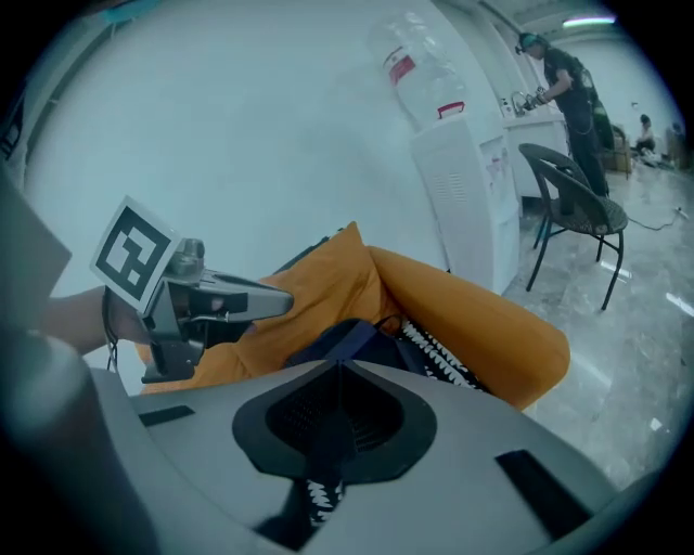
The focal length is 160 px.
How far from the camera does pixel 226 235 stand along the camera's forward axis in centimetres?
51.6

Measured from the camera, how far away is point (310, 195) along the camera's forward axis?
55.3cm

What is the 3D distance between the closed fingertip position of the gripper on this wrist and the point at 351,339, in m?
0.28

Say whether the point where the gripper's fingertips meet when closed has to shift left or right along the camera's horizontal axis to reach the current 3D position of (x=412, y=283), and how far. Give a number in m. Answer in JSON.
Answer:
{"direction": "right", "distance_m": 0.163}

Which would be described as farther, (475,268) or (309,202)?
(475,268)

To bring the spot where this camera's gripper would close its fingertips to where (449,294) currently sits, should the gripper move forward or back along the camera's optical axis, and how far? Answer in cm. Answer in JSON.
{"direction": "forward", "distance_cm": 17.0}

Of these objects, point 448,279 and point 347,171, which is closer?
point 448,279

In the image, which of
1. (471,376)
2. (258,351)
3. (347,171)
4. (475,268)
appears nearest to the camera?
(471,376)

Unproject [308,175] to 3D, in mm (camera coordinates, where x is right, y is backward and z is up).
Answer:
(-133, -525, 375)

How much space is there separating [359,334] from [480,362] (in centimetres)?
25.7

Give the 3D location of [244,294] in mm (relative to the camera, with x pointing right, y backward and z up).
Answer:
(-88, -130, -13)

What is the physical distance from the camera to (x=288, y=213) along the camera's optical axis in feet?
1.82

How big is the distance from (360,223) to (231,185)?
50.2cm

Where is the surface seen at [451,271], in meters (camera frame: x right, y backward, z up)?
(0.597, -0.833, 0.045)

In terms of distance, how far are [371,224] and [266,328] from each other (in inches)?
21.07

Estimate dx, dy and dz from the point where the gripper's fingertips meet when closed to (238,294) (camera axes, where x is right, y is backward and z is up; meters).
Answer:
(-0.085, -0.019, 0.040)

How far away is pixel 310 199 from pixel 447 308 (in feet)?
1.79

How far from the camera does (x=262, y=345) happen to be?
40.6 centimetres

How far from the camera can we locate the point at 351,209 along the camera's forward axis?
1.995 ft

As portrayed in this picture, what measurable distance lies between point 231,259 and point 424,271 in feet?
2.12

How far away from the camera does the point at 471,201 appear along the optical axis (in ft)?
1.56

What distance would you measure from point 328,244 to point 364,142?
1.455 feet

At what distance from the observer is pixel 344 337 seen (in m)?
0.38

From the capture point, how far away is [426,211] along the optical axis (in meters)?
0.69

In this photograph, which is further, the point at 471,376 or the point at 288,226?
the point at 288,226

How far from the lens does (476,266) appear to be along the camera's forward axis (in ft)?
2.09

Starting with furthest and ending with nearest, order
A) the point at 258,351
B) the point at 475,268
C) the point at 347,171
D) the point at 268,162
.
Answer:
the point at 475,268 > the point at 347,171 > the point at 268,162 > the point at 258,351
